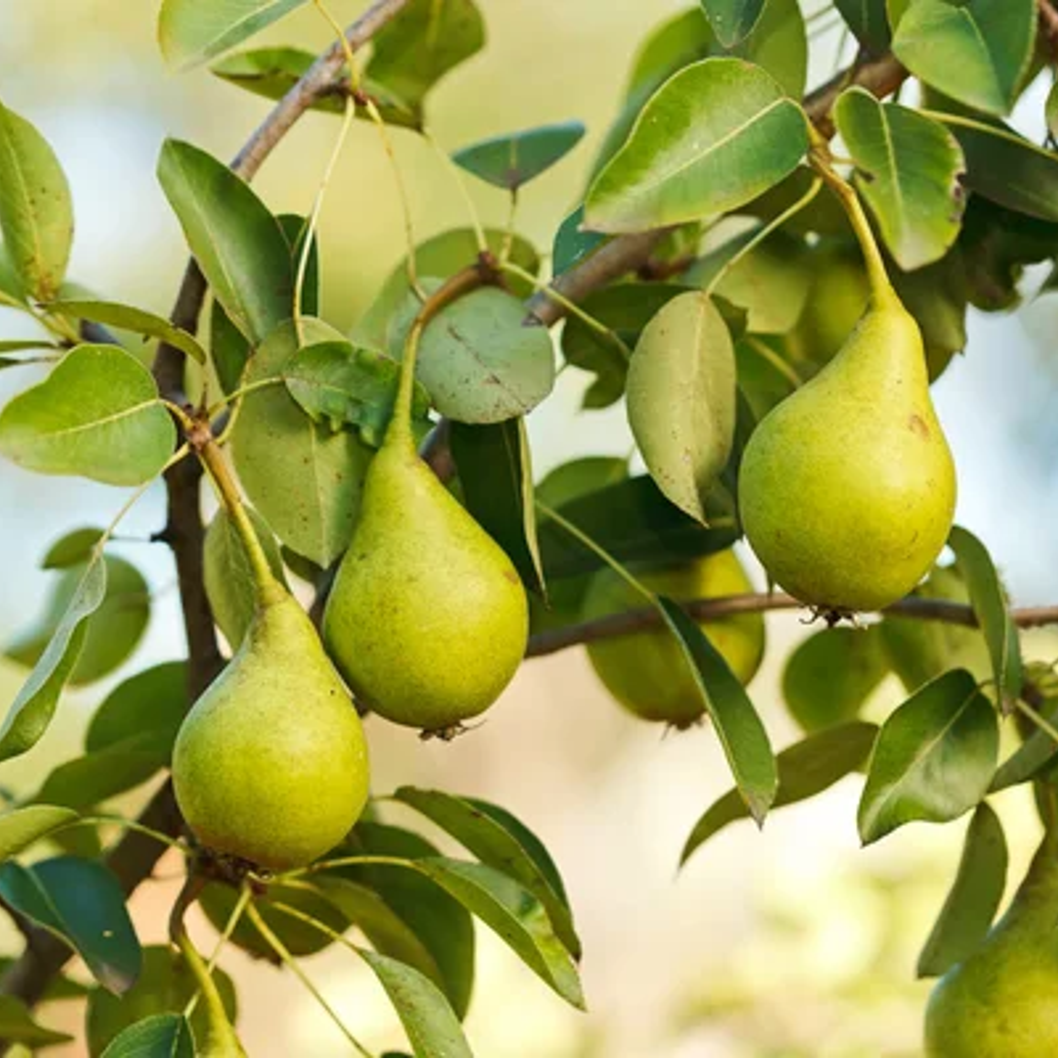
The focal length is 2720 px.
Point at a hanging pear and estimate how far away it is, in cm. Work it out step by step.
Position in the image: (855, 466)
Edges: (829, 609), (855, 197)
Apparent span = sqrt((855 - 829)^2 + (609 - 197)^2) = 413 px
Physical span: about 11.7 cm
Depth = focal length * physical span / apparent span = 2720 * 11.7 / 413 = 77.1 cm
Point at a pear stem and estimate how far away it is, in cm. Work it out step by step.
Position in the image: (234, 506)
Edges: (194, 419), (276, 599)
Apparent span = sqrt((276 - 194)^2 + (599 - 419)^2) = 198 px
Physical span: about 5.8 cm
Depth = focal length * physical span / apparent span = 2720 * 5.8 / 198 = 79.7 cm
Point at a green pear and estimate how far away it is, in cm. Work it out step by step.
Position in the image: (421, 596)
Edges: (411, 342), (443, 731)
Apparent span = sqrt((443 - 411)^2 + (731 - 342)^2) = 390 px
Physical span: about 11.3 cm
Depth = focal length * physical span / apparent span = 2720 * 11.3 / 390 = 78.8 cm
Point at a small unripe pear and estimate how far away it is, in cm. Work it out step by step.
Position in the image: (273, 747)
Edges: (265, 868), (284, 588)
Apparent span = sqrt((284 - 265)^2 + (868 - 588)^2) = 281 px
Physical span: about 7.9 cm
Depth = focal length * physical span / apparent span = 2720 * 7.9 / 281 = 76.5 cm
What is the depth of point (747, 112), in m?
0.77
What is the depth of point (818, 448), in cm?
76.9
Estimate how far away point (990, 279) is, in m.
0.94
